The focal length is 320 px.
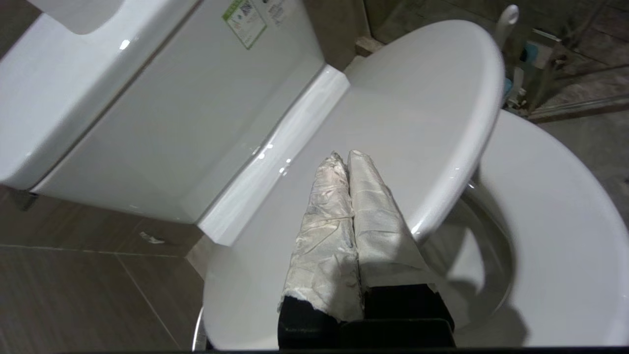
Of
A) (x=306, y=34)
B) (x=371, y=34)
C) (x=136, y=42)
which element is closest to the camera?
(x=136, y=42)

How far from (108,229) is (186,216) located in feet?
1.21

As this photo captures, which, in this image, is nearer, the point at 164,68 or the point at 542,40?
the point at 164,68

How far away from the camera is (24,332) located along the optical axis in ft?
1.67

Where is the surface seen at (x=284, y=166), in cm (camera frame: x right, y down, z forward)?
(-5.6, -2.9, 54.8)

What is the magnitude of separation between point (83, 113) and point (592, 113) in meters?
1.05

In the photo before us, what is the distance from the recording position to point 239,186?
1.983 feet

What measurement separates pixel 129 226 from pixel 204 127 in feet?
1.73

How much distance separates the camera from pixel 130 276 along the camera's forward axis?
2.674 ft

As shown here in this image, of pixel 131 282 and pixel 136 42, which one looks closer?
pixel 136 42

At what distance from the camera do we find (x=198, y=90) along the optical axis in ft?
1.39

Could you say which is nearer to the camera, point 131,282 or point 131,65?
point 131,65

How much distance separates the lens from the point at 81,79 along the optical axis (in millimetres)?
327

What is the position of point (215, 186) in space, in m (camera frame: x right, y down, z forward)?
(-0.183, 0.005, 0.580)

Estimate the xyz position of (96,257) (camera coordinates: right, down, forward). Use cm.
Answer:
(-54.4, 18.0, 78.0)

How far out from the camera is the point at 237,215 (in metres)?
0.56

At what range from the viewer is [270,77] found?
51.2 cm

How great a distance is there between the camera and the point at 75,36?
1.155 ft

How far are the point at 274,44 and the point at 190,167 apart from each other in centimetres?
22.8

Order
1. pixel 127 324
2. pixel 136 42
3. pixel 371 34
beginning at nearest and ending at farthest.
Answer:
1. pixel 136 42
2. pixel 127 324
3. pixel 371 34

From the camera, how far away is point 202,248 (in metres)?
1.10

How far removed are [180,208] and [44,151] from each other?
0.756 feet

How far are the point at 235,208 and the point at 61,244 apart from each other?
45.1 cm
